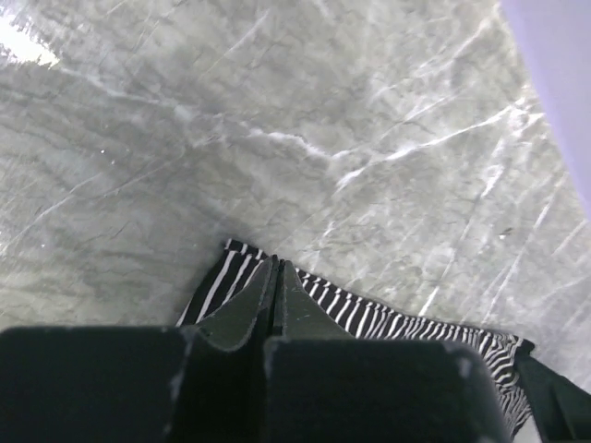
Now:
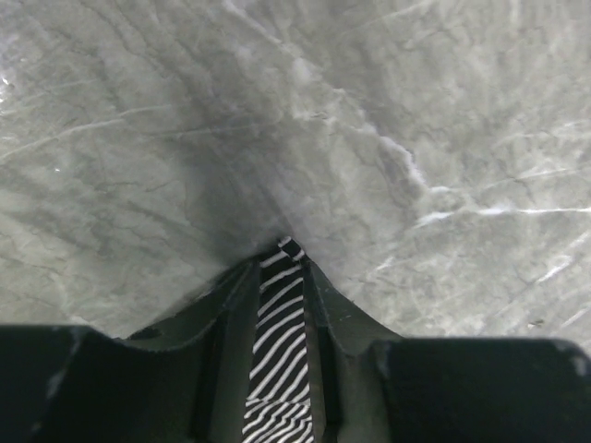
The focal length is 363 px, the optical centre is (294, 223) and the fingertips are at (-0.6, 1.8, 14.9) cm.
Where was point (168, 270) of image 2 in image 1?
[153, 293]
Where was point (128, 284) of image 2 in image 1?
[128, 314]
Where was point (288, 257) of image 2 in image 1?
[237, 253]
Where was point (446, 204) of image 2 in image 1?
[354, 163]
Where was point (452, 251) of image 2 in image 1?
[384, 198]
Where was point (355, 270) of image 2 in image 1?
[305, 243]
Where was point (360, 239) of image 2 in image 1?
[296, 216]
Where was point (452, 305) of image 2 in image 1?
[412, 243]
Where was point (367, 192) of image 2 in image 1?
[281, 178]
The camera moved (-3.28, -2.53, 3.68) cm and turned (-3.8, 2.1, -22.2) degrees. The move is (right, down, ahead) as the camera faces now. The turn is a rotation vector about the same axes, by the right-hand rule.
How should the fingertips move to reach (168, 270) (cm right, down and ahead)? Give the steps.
Same point in image 1: (153, 293)
Lens distortion: small
Without the rotation = (153, 293) rotated by (3.8, -2.1, 22.2) degrees = (127, 208)
Parallax in y = 208 − 270 = -62 px
Pixels from centre = 208 − 223 = -15 px
Depth = (focal length × move down − pixels from centre × move ahead) ÷ parallax = (363 × (-2.53) − (-15) × 3.68) ÷ (-62) = (-918.39 − (-55.2)) ÷ (-62) = -863.19 ÷ (-62) = 13.9 cm
Right of the camera = (x − centre x) × depth ÷ focal length = (168 − 294) × 13.9 ÷ 363 = -4.8 cm
Down from the camera = (y − centre y) × depth ÷ focal length = (270 − 223) × 13.9 ÷ 363 = 1.8 cm
Offset = (right, down, depth) − fingertips = (-4.8, 1.8, 13.9) − (-0.6, 1.8, 14.9) = (-4.2, 0.0, -1.0) cm
Between the fingers? maybe
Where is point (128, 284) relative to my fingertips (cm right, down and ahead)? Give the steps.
Same point in image 1: (128, 314)
Lens distortion: small
Without the rotation = (128, 314) rotated by (3.8, -2.1, 22.2) degrees = (96, 219)
Parallax in y = 219 − 284 = -65 px
Pixels from centre = 219 − 223 = -4 px
Depth = (focal length × move down − pixels from centre × move ahead) ÷ parallax = (363 × (-2.53) − (-4) × 3.68) ÷ (-65) = (-918.39 − (-14.72)) ÷ (-65) = -903.67 ÷ (-65) = 13.9 cm
Right of the camera = (x − centre x) × depth ÷ focal length = (128 − 294) × 13.9 ÷ 363 = -6.4 cm
Down from the camera = (y − centre y) × depth ÷ focal length = (284 − 223) × 13.9 ÷ 363 = 2.3 cm
Offset = (right, down, depth) − fingertips = (-6.4, 2.3, 13.9) − (-0.6, 1.8, 14.9) = (-5.8, 0.5, -1.0) cm
Between the fingers? no
